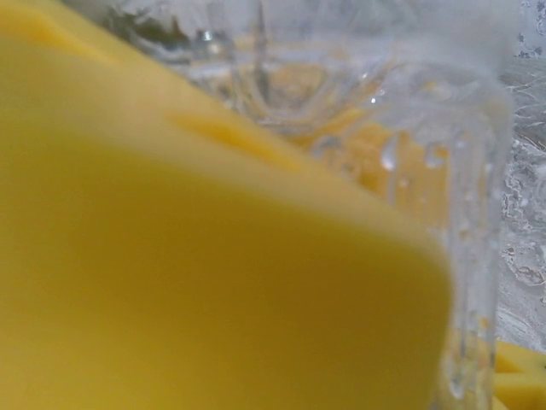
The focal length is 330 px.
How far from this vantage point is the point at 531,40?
18.61 inches

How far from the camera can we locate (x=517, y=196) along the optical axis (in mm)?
356

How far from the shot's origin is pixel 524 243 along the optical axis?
0.323m

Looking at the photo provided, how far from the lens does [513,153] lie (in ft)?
1.278

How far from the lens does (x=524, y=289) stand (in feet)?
0.982

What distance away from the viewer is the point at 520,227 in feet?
1.095

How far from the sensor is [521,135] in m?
0.398

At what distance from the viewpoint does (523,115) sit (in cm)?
41.5
